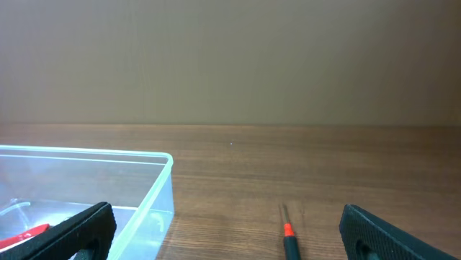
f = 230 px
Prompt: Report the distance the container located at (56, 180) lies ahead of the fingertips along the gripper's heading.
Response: approximately 222 mm

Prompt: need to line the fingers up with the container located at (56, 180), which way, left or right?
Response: left

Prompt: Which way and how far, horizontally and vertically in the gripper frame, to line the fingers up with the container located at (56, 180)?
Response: 270 mm left, then 151 mm down

